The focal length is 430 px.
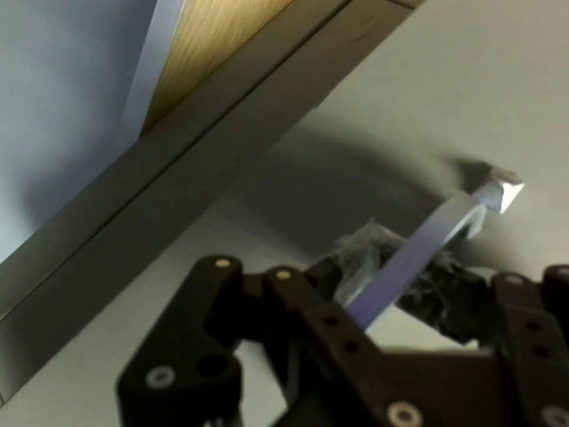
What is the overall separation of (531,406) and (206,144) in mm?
264

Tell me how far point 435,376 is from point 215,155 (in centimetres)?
23.5

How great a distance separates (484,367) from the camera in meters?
0.087

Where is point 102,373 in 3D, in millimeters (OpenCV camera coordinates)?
(-93, 82, 223)

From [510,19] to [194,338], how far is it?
27.1cm

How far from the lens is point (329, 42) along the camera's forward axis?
32.4 centimetres

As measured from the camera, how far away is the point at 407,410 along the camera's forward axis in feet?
0.227

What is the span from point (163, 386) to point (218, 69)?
297 mm

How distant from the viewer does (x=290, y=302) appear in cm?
11.0

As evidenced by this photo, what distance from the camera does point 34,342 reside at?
0.261m

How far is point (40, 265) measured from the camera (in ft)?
0.945

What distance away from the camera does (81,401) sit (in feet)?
0.711

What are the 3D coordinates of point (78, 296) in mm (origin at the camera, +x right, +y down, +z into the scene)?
(-127, 51, 269)

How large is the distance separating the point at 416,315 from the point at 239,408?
0.072 metres

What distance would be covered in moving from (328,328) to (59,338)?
222 millimetres

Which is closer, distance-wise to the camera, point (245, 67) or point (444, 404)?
point (444, 404)

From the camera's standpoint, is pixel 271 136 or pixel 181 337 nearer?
pixel 181 337

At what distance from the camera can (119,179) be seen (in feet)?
1.014

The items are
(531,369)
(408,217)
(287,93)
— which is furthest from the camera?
(287,93)

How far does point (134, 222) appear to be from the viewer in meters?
0.286

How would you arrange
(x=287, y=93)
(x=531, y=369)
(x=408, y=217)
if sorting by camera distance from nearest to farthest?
(x=531, y=369)
(x=408, y=217)
(x=287, y=93)

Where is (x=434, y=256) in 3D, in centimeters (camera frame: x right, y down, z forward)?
(4.9, 1.4, 14.2)
